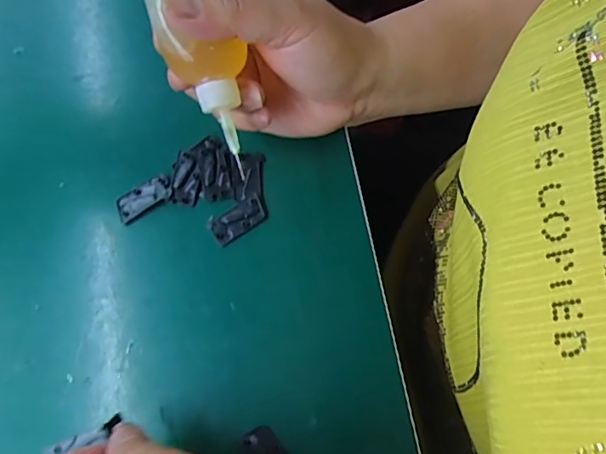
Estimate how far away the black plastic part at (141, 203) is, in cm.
30.4
